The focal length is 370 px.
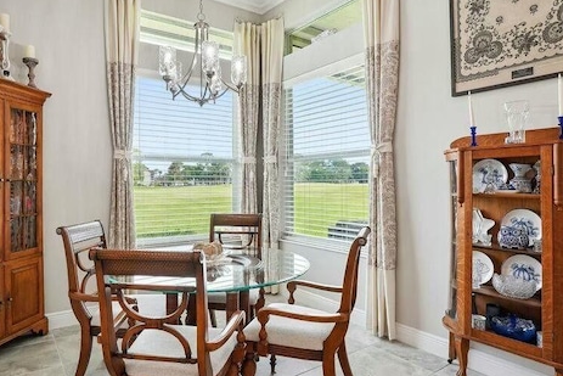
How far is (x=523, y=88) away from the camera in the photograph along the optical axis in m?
2.46

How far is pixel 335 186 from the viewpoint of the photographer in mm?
3847

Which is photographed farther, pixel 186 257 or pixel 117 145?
pixel 117 145

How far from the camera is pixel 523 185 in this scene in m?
2.28

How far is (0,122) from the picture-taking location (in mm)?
2610

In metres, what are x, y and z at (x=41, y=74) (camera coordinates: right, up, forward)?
(-2.10, 0.99, 3.13)

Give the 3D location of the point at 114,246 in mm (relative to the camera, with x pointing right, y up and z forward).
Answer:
(-1570, -548, 3402)

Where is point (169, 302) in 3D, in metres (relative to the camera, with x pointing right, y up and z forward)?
(-0.71, -0.72, 2.29)

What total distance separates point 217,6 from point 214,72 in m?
2.30

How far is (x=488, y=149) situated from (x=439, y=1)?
1.27m

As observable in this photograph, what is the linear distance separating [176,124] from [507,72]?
9.86ft

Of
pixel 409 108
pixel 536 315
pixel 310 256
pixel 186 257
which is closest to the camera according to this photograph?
pixel 186 257

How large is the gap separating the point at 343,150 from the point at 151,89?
2081 mm

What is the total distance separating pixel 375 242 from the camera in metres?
3.18

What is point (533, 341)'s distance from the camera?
222 centimetres

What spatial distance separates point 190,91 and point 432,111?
2519 mm

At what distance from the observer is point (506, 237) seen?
235 cm

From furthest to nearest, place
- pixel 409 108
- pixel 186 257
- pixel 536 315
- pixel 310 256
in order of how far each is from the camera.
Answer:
pixel 310 256, pixel 409 108, pixel 536 315, pixel 186 257

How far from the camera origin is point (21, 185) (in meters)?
2.84

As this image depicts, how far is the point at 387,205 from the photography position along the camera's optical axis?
3.12 m

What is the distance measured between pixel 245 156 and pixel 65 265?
217cm

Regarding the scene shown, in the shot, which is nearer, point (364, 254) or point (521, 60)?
point (521, 60)

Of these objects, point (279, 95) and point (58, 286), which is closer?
point (58, 286)
